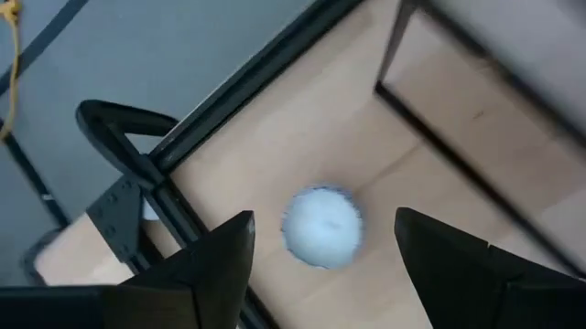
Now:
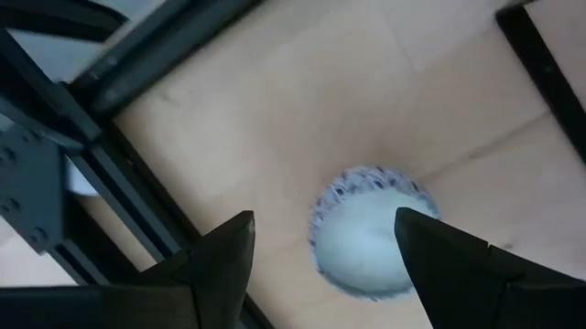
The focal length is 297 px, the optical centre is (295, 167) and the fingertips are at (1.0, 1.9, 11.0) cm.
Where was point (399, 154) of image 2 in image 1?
[337, 176]
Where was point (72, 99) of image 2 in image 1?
[150, 162]
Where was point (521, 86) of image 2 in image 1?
[401, 127]
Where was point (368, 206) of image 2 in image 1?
[317, 206]
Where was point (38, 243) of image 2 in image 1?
[122, 255]
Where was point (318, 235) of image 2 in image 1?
[285, 224]
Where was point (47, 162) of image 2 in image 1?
[133, 200]
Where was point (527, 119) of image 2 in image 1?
[411, 146]
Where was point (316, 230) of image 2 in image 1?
[283, 221]
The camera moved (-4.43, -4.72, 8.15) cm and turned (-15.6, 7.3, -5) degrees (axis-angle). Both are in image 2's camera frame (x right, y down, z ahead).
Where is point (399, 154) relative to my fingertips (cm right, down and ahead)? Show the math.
In image 1: (337, 176)
Lens distortion: small
Without the rotation = (337, 176) rotated by (15.6, -7.3, 5) degrees = (302, 96)
Disparity in x = 302 - 399 = -97 px
Pixels from centre = 302 - 295 = 7 px
Depth = (focal length · move right - pixels from centre · move ahead) / disparity = (297 · (-4.43) - 7 · 8.15) / (-97) = (-1315.71 - 57.05) / (-97) = -1372.76 / (-97) = 14.2 cm
Right of the camera = (x - centre x) · depth / focal length = (399 - 295) · 14.2 / 297 = 5.0 cm
Down from the camera = (y - centre y) · depth / focal length = (154 - 167) · 14.2 / 297 = -0.6 cm
Offset = (right, down, depth) - fingertips = (5.0, -0.6, 14.2) - (1.0, 1.9, 11.0) = (4.0, -2.5, 3.2) cm
If I closed now, would that point be between the fingertips? no
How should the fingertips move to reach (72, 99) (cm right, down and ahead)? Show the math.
In image 1: (150, 162)
Lens distortion: small
Without the rotation = (150, 162) rotated by (15.6, -7.3, 5) degrees = (95, 58)
Disparity in y = 58 - 99 = -41 px
Pixels from centre = 58 - 167 = -109 px
Depth = (focal length · move down - pixels from centre · move ahead) / disparity = (297 · (-4.72) - (-109) · 8.15) / (-41) = (-1401.84 - (-888.35)) / (-41) = -513.49 / (-41) = 12.5 cm
Right of the camera = (x - centre x) · depth / focal length = (72 - 295) · 12.5 / 297 = -9.4 cm
Down from the camera = (y - centre y) · depth / focal length = (99 - 167) · 12.5 / 297 = -2.9 cm
Offset = (right, down, depth) - fingertips = (-9.4, -2.9, 12.5) - (1.0, 1.9, 11.0) = (-10.4, -4.8, 1.5) cm
If I closed now, would that point be between the fingertips? no
